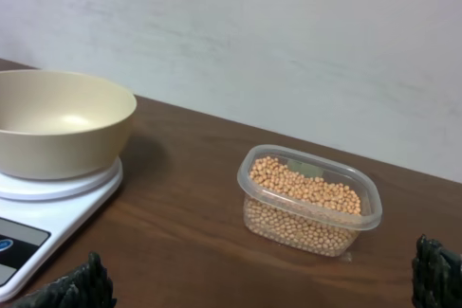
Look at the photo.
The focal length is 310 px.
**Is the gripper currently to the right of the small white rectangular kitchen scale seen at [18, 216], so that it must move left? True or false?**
true

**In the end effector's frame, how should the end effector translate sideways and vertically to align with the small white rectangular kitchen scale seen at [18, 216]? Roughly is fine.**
It's 8 in left and 3 in down in the gripper's frame.

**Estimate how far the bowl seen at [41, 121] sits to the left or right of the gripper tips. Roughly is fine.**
It comes to 10 in left.

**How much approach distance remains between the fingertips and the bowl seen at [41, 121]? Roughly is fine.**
Estimated 11 in.

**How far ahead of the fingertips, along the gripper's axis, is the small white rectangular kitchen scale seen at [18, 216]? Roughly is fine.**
Approximately 6 in.

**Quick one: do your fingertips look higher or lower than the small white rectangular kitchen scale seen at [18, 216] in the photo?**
In the photo, the fingertips appear lower than the small white rectangular kitchen scale seen at [18, 216].

